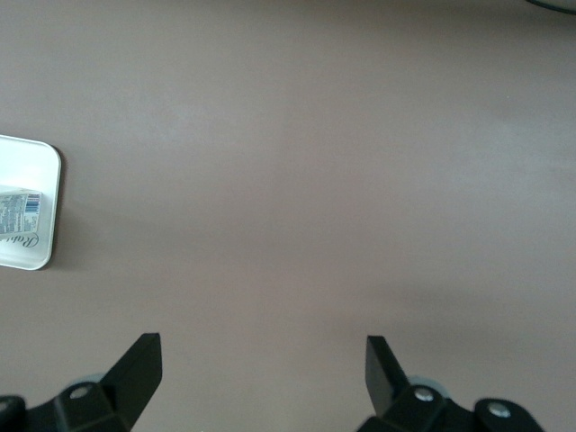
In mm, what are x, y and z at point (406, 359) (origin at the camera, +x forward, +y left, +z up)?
(606, -203, -249)

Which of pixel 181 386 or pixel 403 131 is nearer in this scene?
pixel 403 131

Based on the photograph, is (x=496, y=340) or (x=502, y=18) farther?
(x=496, y=340)

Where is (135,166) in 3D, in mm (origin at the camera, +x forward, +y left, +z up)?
(583, 260, 86)

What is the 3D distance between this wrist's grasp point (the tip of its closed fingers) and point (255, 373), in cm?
50.3

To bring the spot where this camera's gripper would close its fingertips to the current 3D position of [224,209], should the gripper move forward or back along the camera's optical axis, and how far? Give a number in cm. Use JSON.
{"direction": "forward", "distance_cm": 42.4}

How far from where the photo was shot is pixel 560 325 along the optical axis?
59.5cm

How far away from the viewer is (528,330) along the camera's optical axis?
0.597m

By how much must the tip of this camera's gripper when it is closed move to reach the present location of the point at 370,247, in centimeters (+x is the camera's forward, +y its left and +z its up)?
(42.5, -14.6, 1.0)

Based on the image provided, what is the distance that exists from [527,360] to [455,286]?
186 mm

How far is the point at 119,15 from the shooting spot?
560 millimetres

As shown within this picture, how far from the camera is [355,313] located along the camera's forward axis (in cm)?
60.0

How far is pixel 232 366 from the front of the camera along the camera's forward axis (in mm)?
614

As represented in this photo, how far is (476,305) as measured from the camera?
59.4 cm

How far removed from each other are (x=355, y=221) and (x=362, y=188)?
56mm

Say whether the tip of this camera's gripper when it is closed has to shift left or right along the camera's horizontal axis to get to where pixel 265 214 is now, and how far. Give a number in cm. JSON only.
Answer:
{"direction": "left", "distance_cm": 3.0}

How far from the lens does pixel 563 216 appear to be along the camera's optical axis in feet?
1.893

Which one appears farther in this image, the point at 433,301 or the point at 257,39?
the point at 433,301

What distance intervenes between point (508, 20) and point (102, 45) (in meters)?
0.657

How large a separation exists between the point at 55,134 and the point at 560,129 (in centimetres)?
83.7

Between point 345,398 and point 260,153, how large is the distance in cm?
45.4

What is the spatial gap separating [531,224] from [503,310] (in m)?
0.153

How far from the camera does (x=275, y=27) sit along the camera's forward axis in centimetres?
55.7

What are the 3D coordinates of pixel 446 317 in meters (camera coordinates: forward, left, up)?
(0.597, -0.270, -0.172)

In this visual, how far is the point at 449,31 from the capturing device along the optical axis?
0.552 meters
